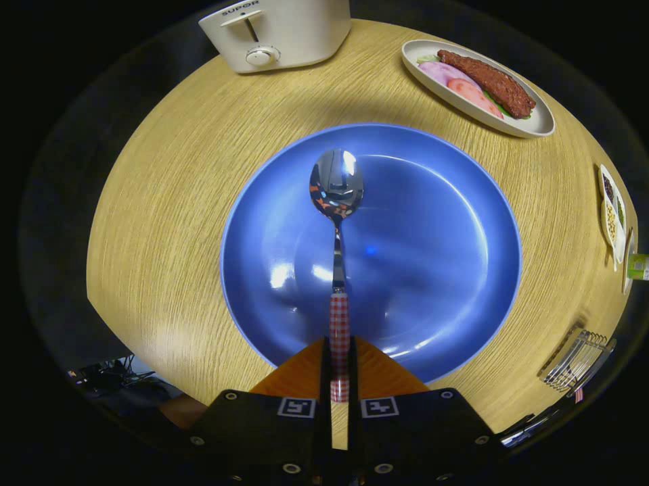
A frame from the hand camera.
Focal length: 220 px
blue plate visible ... Yes.
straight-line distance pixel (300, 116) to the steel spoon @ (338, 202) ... 4.2 in.
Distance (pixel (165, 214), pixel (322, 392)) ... 8.8 in.
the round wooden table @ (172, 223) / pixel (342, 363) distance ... 8.0 in.
